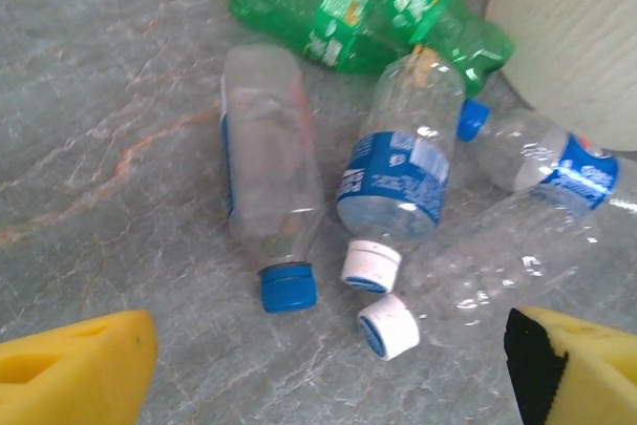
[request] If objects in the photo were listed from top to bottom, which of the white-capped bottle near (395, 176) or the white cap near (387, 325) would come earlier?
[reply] the white-capped bottle
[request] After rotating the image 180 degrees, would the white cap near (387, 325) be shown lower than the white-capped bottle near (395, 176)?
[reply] no
